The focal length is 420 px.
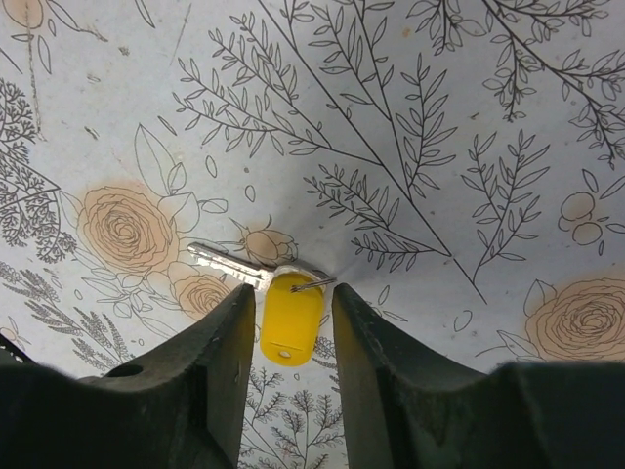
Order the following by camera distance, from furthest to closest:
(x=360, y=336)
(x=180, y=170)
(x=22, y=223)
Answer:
(x=22, y=223), (x=180, y=170), (x=360, y=336)

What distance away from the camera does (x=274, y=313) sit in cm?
16.2

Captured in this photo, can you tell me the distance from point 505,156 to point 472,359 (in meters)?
0.08

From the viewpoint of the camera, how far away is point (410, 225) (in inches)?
5.51

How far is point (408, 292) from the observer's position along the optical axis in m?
0.15

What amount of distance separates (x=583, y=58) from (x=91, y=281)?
0.19 metres

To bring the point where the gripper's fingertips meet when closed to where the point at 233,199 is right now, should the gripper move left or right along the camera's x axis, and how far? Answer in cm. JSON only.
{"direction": "left", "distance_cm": 2.0}

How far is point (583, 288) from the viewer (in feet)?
0.47

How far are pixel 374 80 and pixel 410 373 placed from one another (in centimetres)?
8.1

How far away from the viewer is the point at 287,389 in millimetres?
191

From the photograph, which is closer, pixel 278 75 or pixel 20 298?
pixel 278 75

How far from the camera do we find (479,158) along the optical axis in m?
0.13

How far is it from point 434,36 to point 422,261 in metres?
0.07

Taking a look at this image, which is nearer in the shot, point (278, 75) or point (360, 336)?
point (360, 336)

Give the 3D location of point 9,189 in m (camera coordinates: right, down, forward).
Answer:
(-0.116, -0.017, 0.156)

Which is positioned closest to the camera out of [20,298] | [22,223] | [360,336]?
[360,336]

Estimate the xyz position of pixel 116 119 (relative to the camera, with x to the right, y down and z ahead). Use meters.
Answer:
(-0.064, -0.038, 0.135)

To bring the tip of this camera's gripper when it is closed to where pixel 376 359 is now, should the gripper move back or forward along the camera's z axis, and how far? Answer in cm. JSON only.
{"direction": "back", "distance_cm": 6.9}

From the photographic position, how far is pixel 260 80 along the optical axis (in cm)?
12.3

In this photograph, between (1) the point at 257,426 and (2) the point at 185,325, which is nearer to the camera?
(2) the point at 185,325

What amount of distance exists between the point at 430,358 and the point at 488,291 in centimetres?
7.7

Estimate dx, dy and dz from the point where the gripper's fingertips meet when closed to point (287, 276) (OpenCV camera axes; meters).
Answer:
(-0.002, -0.005, 0.005)

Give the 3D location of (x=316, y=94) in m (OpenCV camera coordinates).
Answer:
(0.001, -0.041, 0.123)

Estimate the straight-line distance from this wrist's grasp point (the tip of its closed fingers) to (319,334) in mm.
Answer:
32

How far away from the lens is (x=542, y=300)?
148 mm

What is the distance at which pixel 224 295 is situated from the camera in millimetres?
168

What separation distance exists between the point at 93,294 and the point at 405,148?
0.467ft
